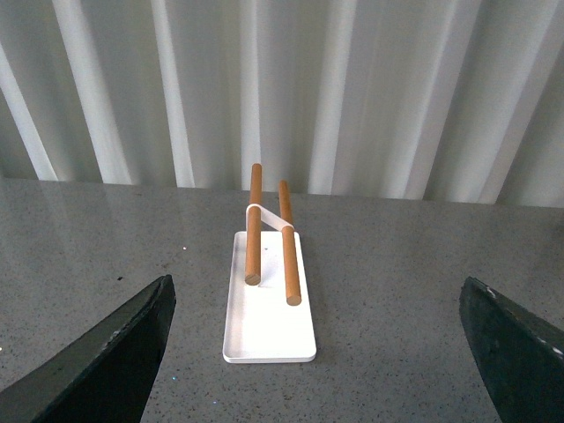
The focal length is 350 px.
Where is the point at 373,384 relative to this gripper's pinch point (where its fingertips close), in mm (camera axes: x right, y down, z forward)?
(89, 159, 275)

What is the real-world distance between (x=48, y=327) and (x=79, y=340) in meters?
0.440

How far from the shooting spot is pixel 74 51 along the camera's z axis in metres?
0.590

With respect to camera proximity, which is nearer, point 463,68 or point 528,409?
point 528,409

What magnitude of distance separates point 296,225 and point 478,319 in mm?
550

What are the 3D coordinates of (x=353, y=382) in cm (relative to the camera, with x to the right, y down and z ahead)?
(7.8, 17.8, 37.9)

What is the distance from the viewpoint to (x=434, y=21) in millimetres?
561

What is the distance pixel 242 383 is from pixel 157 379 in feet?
0.298

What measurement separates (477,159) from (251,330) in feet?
1.828

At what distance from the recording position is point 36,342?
1.325 ft

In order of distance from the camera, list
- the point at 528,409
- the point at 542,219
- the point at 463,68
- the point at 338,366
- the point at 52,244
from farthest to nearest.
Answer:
the point at 542,219 → the point at 463,68 → the point at 52,244 → the point at 338,366 → the point at 528,409

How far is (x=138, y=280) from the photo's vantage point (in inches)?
19.59

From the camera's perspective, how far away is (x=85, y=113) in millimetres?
658

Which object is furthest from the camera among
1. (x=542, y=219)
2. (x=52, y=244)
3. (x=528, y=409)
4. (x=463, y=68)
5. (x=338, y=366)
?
(x=542, y=219)

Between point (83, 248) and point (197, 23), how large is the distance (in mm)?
410

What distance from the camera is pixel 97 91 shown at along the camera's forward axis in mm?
625

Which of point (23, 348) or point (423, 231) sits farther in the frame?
point (423, 231)

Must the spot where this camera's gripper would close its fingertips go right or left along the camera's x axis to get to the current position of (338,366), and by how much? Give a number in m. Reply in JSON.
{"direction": "right", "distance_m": 0.055}

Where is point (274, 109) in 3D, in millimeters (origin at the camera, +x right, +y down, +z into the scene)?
(-14, -196, 641)

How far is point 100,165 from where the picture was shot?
2.377ft

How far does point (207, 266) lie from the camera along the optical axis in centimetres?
52.9

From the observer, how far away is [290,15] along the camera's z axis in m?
0.561

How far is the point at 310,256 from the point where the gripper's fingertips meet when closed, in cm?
46.4

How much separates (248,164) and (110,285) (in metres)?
0.348

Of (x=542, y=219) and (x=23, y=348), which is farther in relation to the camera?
(x=542, y=219)

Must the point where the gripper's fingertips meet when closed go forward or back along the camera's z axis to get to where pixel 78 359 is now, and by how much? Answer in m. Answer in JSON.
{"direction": "back", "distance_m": 0.036}

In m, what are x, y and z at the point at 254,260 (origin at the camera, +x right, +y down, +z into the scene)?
(-0.026, 0.041, 0.332)
